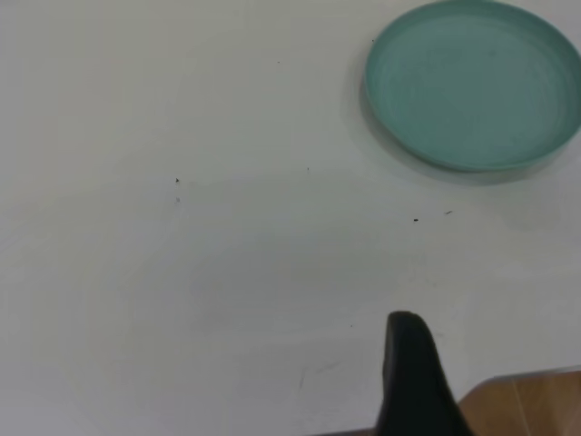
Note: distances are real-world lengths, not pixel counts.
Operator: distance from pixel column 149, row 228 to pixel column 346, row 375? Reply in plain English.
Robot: Around 0.202 m.
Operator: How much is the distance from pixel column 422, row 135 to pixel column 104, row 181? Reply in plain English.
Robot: The distance is about 0.284 m.
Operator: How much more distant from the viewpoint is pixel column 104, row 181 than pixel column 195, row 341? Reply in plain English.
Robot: 0.068 m more distance.
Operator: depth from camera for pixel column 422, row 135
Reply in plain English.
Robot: I'd say 0.500 m.
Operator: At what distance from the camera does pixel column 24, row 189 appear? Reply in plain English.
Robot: Estimated at 0.490 m.
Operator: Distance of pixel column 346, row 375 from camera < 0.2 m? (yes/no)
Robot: no
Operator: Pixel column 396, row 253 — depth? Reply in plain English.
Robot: It's about 0.450 m away.
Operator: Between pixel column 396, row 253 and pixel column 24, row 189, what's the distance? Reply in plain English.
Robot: About 0.326 m, straight-line.
